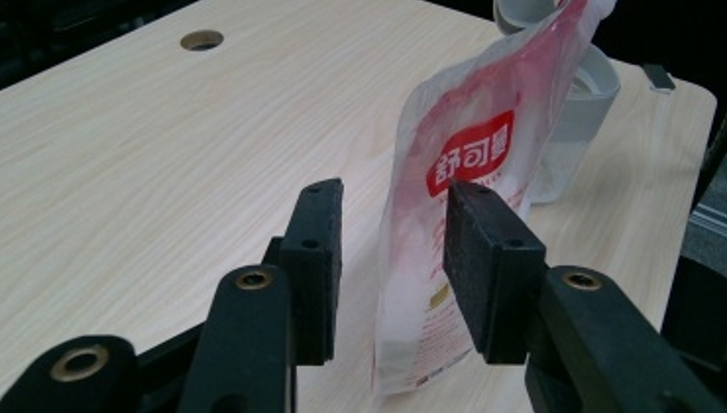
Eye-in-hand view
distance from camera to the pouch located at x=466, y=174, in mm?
~111 mm

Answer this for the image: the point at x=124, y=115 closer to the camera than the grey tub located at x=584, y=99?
no

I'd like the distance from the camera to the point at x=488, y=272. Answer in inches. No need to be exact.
~3 in

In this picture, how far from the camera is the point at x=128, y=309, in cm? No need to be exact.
~27 cm

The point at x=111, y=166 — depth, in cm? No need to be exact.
~36 cm

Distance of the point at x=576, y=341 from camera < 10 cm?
yes

